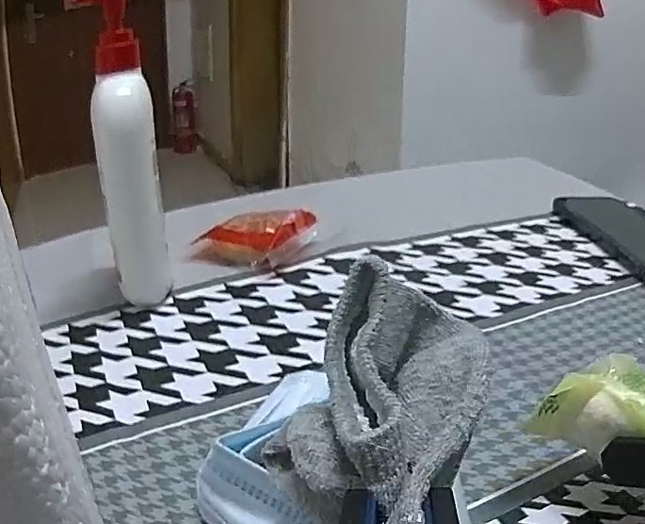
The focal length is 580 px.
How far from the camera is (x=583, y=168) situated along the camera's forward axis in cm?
173.5

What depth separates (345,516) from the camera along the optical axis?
10.5 centimetres

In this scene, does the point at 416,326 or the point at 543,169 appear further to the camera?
the point at 543,169

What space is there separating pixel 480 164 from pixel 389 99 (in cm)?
89.4

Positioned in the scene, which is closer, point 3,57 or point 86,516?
point 86,516

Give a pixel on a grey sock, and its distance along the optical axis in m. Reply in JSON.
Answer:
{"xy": [402, 361], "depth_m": 0.143}

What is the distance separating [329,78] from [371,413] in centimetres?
176.8

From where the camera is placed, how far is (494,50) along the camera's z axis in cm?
144.1

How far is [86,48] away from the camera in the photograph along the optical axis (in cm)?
335.1

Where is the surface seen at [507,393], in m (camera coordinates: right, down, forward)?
(0.093, 0.065, 0.274)

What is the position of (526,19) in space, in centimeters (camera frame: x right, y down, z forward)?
(53.3, -68.9, 143.4)

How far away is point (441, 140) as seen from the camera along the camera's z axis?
1.499 m

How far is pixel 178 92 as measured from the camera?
361.9 centimetres

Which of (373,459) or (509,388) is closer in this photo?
(373,459)

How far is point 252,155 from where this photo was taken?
2.939m

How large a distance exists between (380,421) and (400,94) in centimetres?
138.8

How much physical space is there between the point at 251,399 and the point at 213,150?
10.777 ft

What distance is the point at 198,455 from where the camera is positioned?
24.4 cm
